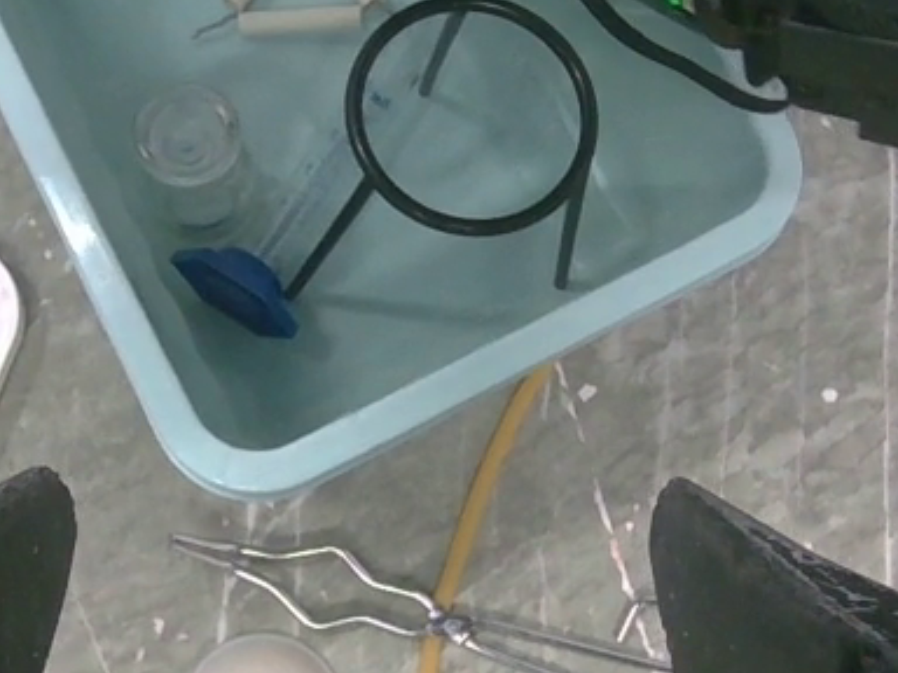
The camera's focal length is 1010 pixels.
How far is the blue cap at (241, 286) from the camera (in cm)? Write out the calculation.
True span ≈ 5.0 cm
Edge pixels: (184, 250), (295, 320)
Span in pixels = √((295 − 184)² + (320 − 250)²) = 131 px
Distance from the camera = focal length × true span / span in pixels = 1010 × 5.0 / 131 = 38.5 cm
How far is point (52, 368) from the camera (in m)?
0.422
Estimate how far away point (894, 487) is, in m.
0.450
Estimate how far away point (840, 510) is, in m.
0.446
